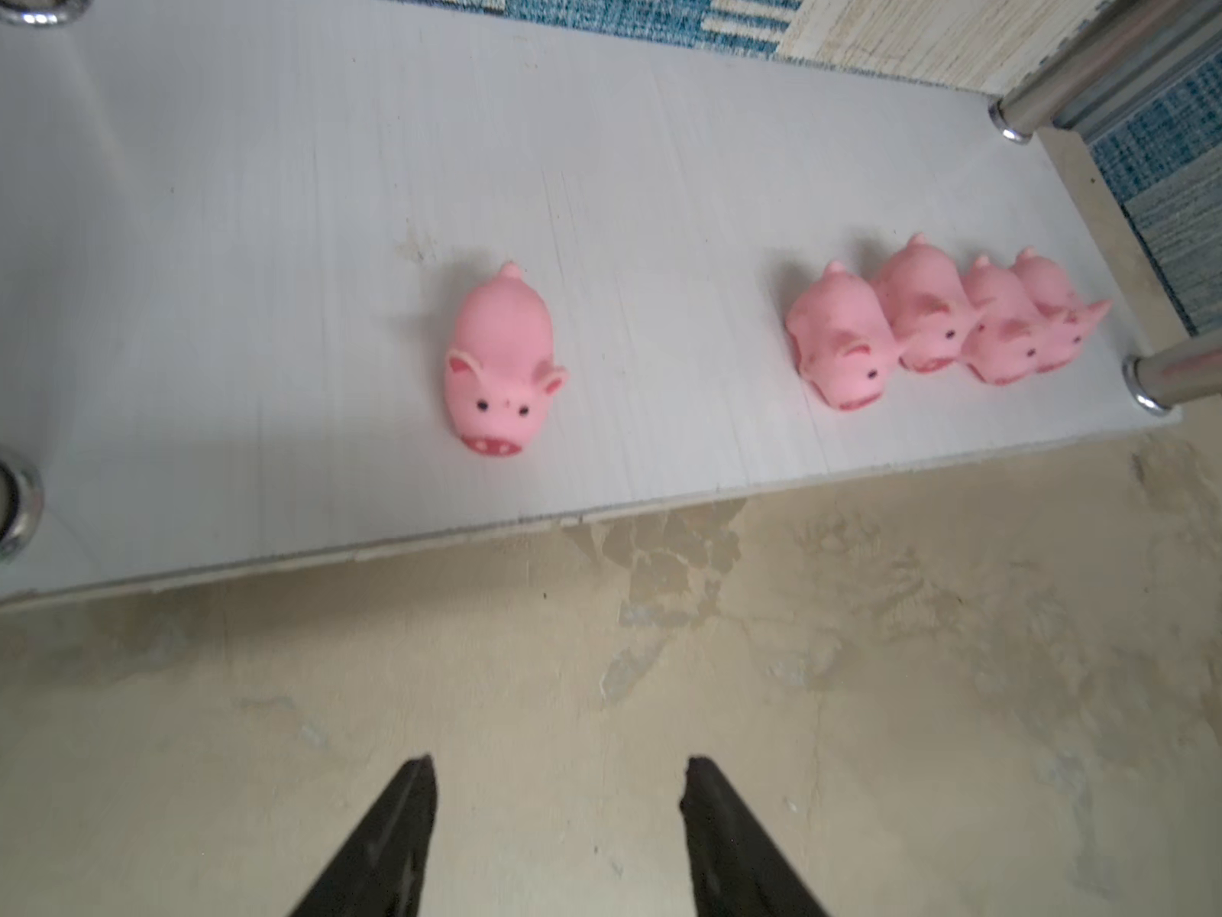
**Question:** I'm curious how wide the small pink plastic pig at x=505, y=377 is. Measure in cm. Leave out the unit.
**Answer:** 3.1

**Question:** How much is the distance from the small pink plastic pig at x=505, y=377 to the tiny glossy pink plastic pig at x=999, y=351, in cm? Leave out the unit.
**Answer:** 21.2

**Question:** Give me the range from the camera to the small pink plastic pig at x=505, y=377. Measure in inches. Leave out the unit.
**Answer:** 5.4

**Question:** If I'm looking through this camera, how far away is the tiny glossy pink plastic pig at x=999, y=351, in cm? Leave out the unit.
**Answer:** 21.2

